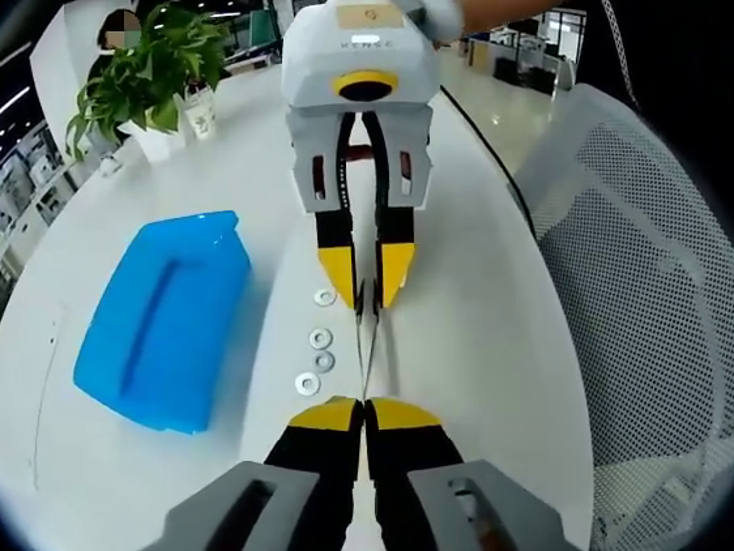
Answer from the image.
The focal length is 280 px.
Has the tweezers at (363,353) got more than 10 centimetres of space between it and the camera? yes
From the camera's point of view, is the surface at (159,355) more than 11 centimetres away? yes
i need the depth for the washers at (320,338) That's 18.5 centimetres.
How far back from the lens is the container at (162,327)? About 19.1 centimetres from the camera.
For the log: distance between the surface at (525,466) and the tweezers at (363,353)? approx 13.3 centimetres
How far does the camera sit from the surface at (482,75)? About 364.3 centimetres from the camera.
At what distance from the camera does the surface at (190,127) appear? 43.8 centimetres from the camera.
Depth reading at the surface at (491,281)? Maybe 20.4 centimetres.
